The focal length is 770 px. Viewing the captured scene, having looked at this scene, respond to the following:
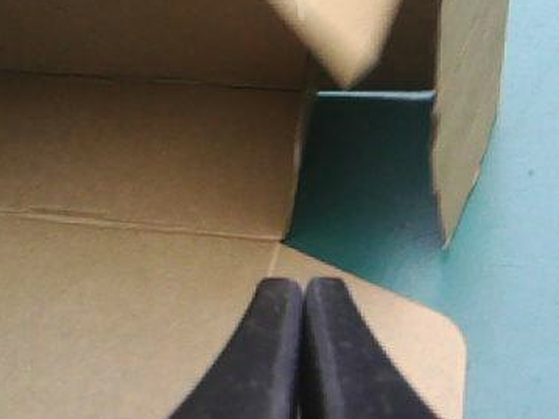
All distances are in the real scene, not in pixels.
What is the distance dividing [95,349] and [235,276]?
76 mm

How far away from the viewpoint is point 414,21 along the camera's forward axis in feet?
1.258

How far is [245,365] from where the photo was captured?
0.093 m

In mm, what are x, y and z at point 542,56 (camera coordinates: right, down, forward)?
(152, -88, 437)

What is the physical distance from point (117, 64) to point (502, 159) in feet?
0.742

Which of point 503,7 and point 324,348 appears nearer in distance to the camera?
point 324,348

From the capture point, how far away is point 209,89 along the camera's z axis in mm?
456

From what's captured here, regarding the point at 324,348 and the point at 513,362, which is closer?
the point at 324,348

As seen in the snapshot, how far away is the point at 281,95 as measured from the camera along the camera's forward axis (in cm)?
44.5

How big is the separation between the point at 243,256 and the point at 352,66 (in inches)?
5.66

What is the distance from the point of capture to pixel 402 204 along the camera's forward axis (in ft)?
1.322

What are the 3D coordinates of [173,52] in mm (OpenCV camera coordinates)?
(-60, -89, 428)

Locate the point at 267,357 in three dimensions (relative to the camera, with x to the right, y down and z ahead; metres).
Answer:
(-0.001, 0.018, 0.095)

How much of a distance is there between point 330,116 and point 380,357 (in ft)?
1.150

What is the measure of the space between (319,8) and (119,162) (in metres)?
0.197

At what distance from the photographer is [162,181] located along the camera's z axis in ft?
1.423

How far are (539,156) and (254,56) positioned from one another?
162mm

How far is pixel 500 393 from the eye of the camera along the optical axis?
348 millimetres

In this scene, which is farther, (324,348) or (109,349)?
(109,349)

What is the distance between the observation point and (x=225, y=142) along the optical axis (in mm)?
438

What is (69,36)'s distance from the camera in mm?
428
